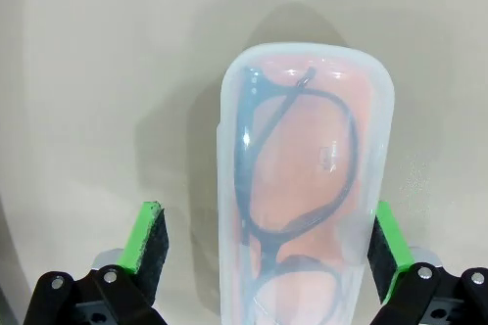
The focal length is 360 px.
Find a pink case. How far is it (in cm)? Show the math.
Position in the image: (304, 174)
Edges: (217, 183), (378, 199)
Size in pixels = √((378 − 217)² + (199 − 183)²) = 162 px
Physical size ≈ 6.2 cm
Depth = focal length × physical size / size in pixels = 360 × 6.2 / 162 = 13.8 cm
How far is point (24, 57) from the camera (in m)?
0.130
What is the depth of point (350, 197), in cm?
13.1
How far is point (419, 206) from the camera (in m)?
0.167
